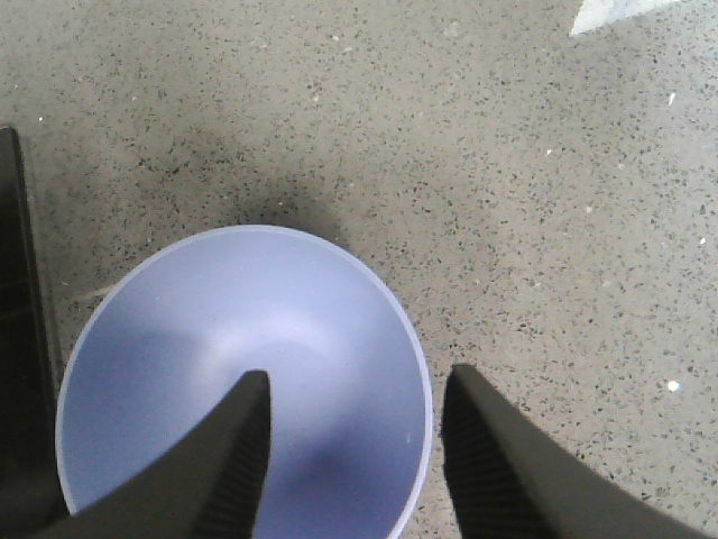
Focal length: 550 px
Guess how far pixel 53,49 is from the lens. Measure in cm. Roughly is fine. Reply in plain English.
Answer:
That's 36 cm.
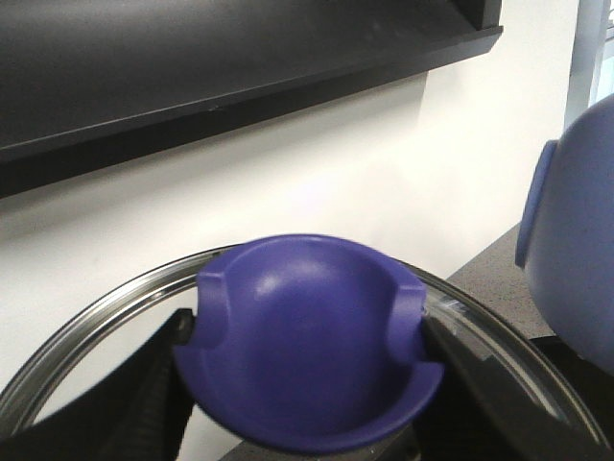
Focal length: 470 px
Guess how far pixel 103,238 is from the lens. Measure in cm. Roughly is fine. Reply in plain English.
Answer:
That's 30 cm.
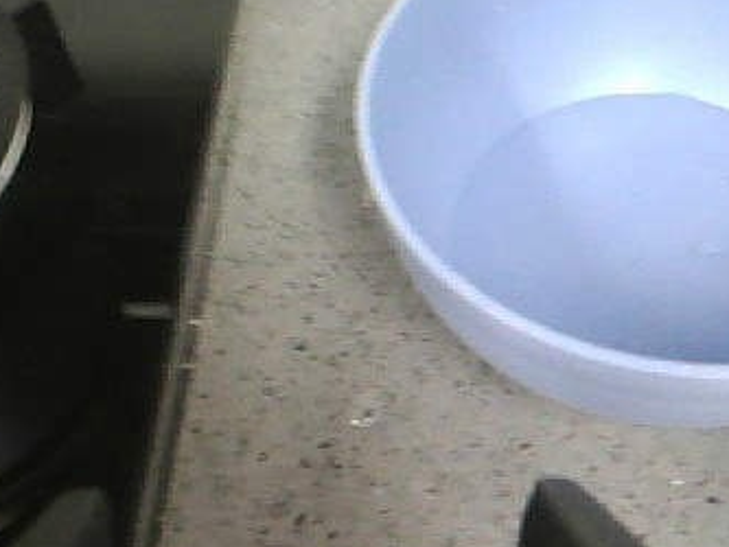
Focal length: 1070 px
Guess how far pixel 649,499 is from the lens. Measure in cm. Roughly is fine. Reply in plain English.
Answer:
That's 27 cm.
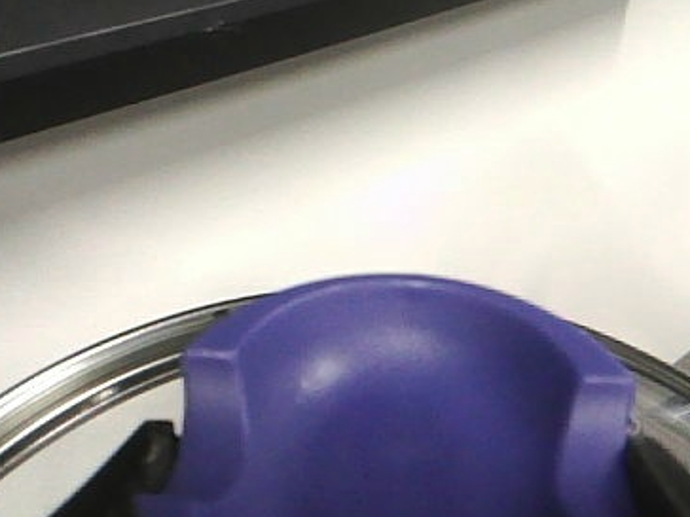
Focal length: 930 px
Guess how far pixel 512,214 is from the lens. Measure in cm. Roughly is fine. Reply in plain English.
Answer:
That's 48 cm.
